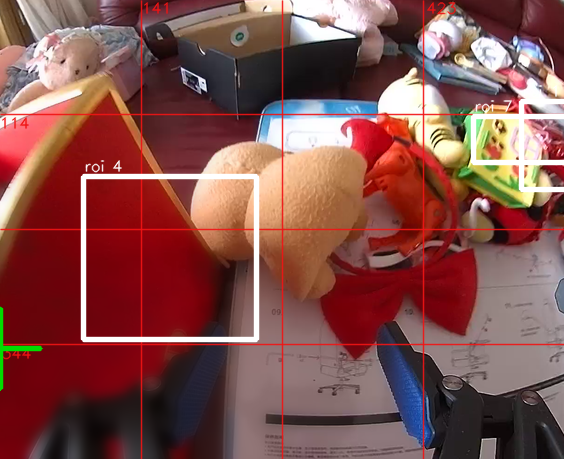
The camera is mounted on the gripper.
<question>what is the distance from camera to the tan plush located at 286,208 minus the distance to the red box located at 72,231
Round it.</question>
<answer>0.10 metres</answer>
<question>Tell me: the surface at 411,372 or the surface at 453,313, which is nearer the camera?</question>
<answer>the surface at 411,372</answer>
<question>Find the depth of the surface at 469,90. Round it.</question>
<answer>0.55 metres</answer>
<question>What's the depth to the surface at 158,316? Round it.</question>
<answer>0.18 metres</answer>
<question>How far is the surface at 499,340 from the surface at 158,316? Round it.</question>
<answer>0.33 metres</answer>
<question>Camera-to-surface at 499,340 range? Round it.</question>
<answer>0.23 metres</answer>
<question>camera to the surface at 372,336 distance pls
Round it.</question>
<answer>0.25 metres</answer>
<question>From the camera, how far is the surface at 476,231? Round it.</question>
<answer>0.27 metres</answer>
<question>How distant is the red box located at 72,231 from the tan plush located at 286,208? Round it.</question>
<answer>0.14 metres</answer>
